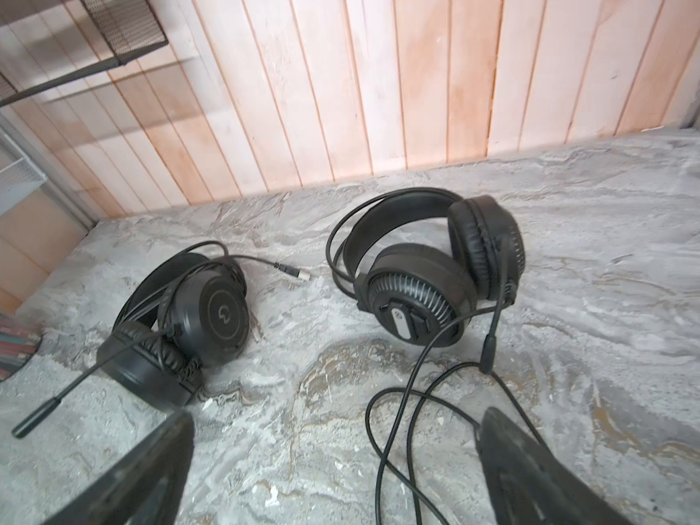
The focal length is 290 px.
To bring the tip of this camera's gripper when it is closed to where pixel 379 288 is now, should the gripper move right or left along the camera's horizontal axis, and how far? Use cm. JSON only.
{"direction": "right", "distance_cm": 3.2}

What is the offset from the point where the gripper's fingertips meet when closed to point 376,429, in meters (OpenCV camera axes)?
(0.029, 0.091, 0.172)

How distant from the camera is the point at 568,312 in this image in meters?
0.301

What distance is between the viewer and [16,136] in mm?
519

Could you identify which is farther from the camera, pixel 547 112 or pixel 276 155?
pixel 276 155

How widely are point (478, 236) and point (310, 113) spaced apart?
0.375 m

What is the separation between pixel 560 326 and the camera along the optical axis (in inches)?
11.55

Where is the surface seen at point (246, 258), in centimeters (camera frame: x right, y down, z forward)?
(-16.6, -0.6, 45.7)

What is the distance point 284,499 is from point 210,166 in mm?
558

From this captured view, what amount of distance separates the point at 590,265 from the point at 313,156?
1.457 ft

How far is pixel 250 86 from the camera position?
19.05 inches

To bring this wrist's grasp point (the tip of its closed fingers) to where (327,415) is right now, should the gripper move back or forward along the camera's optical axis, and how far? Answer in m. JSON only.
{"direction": "forward", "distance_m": 0.188}

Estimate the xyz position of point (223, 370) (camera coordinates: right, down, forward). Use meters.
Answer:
(-0.148, 0.118, 0.336)

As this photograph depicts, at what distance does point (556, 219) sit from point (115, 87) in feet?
2.399

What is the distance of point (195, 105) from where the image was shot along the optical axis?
1.675 feet

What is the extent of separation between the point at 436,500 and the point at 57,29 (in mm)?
782

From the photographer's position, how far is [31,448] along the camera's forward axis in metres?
0.322

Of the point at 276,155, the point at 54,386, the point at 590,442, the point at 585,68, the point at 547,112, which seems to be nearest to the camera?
the point at 590,442

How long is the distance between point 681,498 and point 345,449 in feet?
0.743

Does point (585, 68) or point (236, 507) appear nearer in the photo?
point (236, 507)

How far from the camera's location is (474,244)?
26.5 cm

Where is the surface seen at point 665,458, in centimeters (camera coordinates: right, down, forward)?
(21.9, 12.7, 22.1)

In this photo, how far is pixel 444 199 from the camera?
14.80 inches

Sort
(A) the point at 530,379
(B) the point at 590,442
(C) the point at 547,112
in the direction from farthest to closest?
(C) the point at 547,112
(A) the point at 530,379
(B) the point at 590,442

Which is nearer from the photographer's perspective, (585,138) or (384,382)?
(384,382)

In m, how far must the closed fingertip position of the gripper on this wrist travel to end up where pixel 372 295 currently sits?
0.190

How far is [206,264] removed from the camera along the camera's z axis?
0.336m
